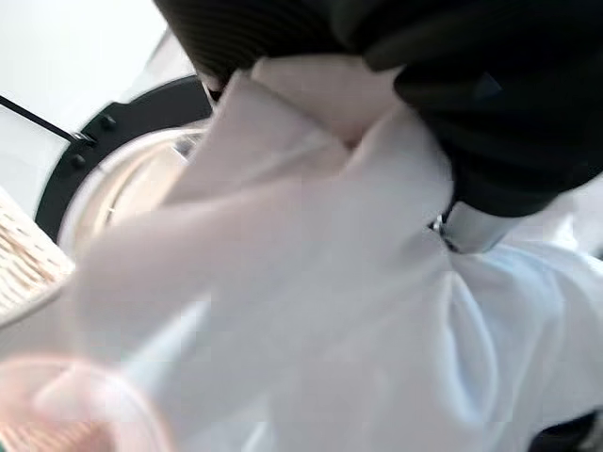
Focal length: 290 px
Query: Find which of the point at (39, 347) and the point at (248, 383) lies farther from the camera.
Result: the point at (248, 383)
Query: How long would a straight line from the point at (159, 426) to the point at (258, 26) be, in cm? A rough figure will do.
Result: 11 cm
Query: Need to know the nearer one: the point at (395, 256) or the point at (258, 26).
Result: the point at (258, 26)
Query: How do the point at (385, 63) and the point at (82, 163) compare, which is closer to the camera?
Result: the point at (385, 63)
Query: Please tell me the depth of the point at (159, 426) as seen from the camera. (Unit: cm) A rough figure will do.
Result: 9 cm
